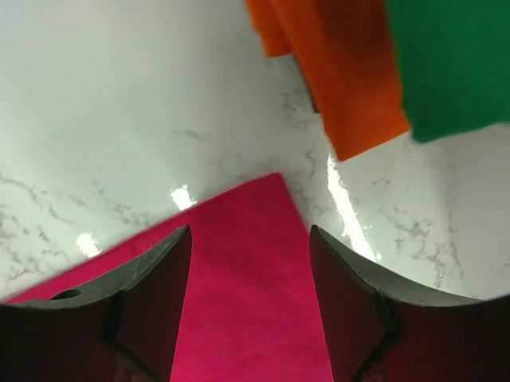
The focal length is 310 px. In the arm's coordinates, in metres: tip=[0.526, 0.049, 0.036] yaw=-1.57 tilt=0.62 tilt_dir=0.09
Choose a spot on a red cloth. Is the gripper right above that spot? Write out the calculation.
Red cloth: pixel (252, 326)
Going straight down, the gripper lands at: (251, 223)
Gap right in the picture: about 0.000 m
Gap up in the picture: about -0.066 m
Picture right, in the arm's axes = (cos(yaw), sin(yaw)) = (cos(-1.57), sin(-1.57)) = (0.001, -1.000)
Picture up, in the arm's axes = (-sin(yaw), cos(yaw)) = (1.000, 0.001)
Move = gap right * picture right + gap up * picture up = 0.000 * (0.001, -1.000) + (-0.066) * (1.000, 0.001) = (-0.066, 0.000) m
Target = tip + move = (0.526, 0.049) + (-0.066, 0.000) = (0.460, 0.049) m
Length of the move = sqrt((-0.066)^2 + 0.000^2) = 0.066 m
Lined up (within 0.02 m)? 0.066 >= 0.02, so no
